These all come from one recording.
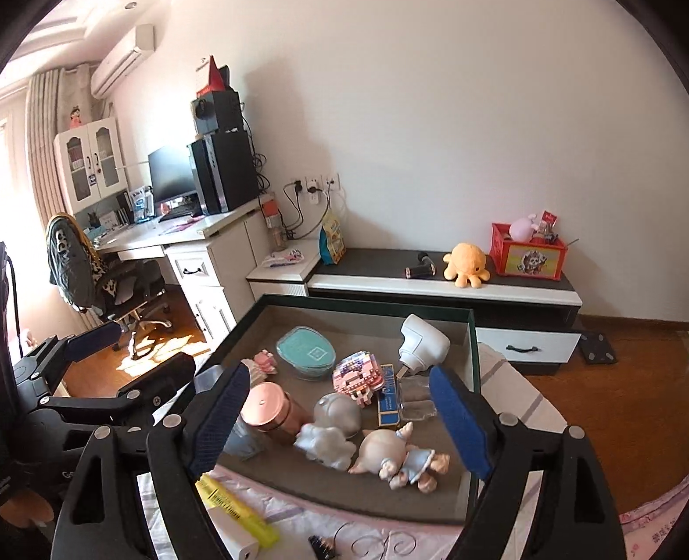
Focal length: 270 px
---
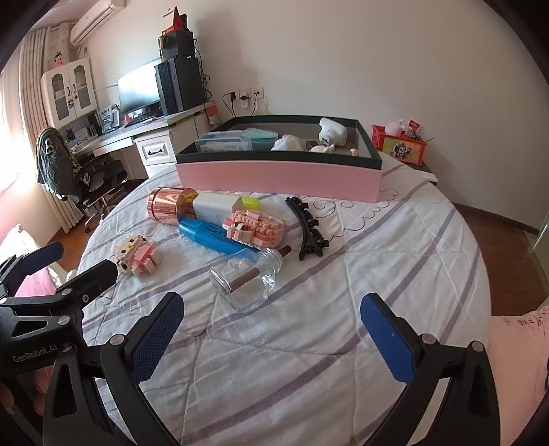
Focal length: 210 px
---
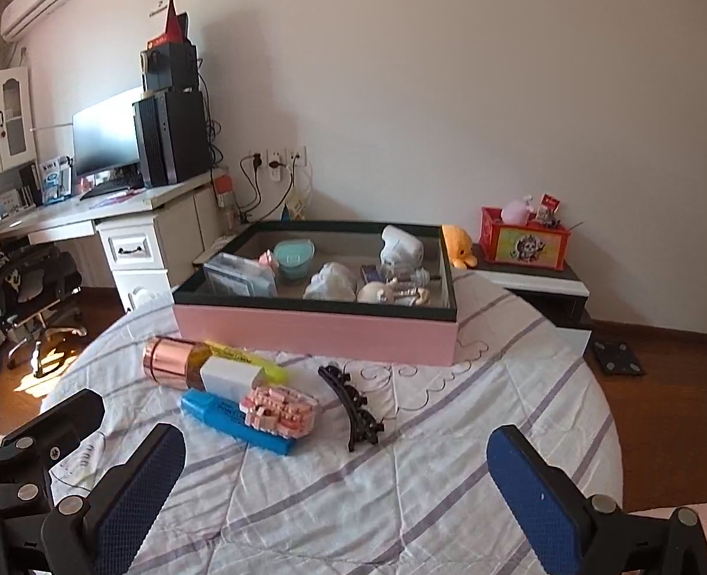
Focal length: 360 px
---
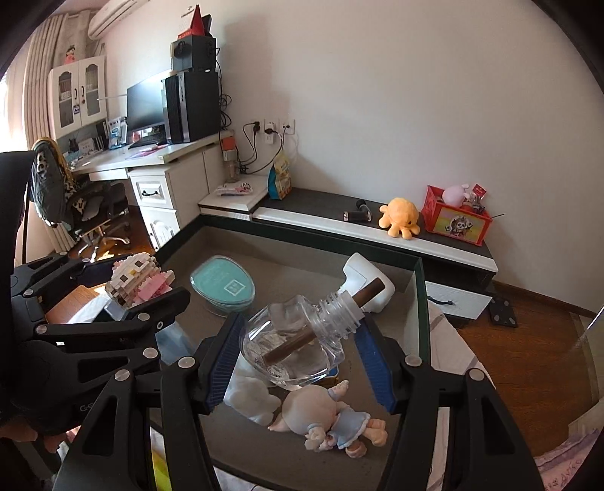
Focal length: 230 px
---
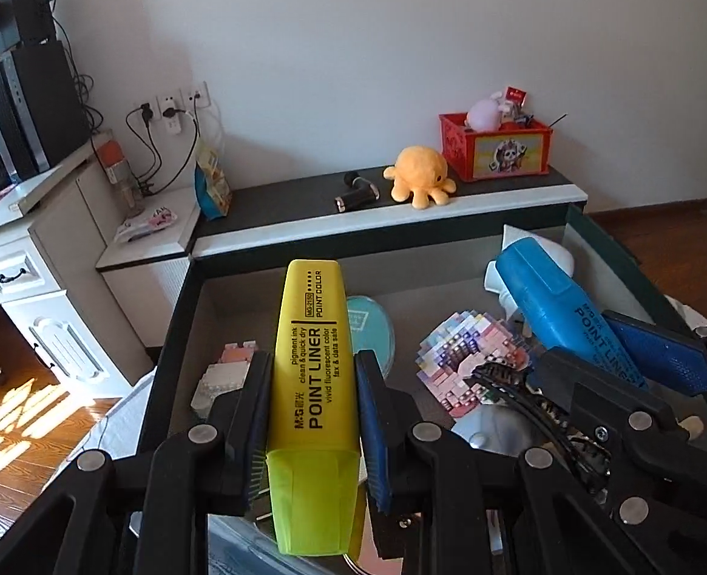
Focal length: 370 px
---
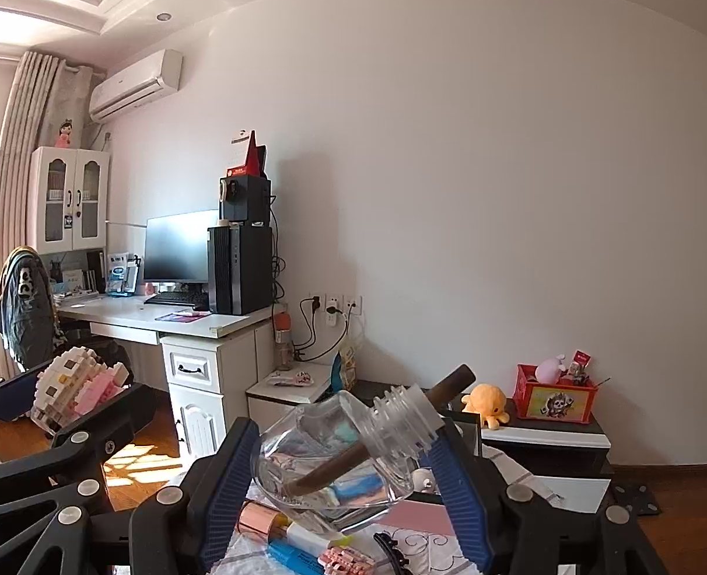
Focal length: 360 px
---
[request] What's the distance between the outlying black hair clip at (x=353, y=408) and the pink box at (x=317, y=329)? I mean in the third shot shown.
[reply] Approximately 9 cm
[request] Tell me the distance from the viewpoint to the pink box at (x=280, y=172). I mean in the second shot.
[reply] Approximately 25 cm
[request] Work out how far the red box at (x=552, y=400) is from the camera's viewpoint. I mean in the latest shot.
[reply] Approximately 120 cm
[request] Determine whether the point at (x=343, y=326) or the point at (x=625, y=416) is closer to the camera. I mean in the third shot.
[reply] The point at (x=343, y=326)
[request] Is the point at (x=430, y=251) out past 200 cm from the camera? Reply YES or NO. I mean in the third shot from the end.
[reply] NO
